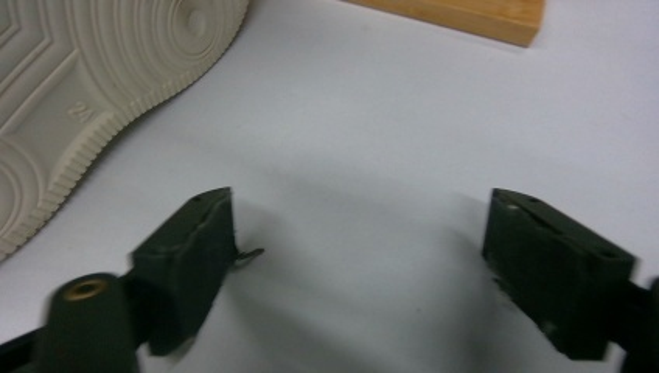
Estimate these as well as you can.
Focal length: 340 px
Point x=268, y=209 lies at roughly 110 millimeters from the camera.
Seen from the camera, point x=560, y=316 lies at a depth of 63 millimeters.
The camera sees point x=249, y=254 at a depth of 102 millimeters.
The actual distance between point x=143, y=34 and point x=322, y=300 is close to 101 millimeters.
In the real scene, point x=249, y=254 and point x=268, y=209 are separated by 16 millimeters, point to point.
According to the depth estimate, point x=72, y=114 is 100 millimeters from the camera.
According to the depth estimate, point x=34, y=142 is 94 millimeters from the camera.
